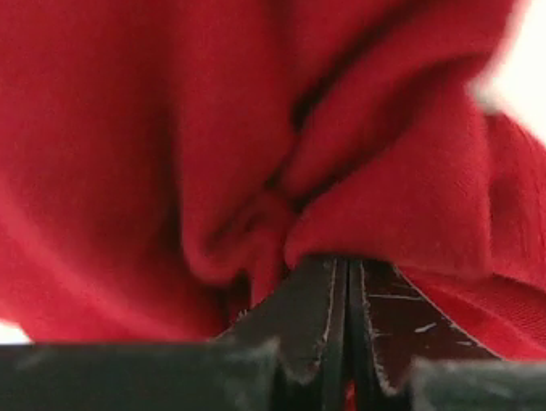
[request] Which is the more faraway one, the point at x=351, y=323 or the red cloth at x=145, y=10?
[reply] The red cloth at x=145, y=10.
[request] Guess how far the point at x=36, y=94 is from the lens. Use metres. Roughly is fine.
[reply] 0.14 m.
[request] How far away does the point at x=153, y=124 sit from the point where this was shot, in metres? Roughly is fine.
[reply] 0.14 m.
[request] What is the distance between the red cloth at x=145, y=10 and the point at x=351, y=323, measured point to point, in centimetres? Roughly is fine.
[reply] 7 cm.
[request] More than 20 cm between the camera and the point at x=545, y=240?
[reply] No.
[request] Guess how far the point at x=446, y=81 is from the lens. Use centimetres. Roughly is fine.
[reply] 12 cm.
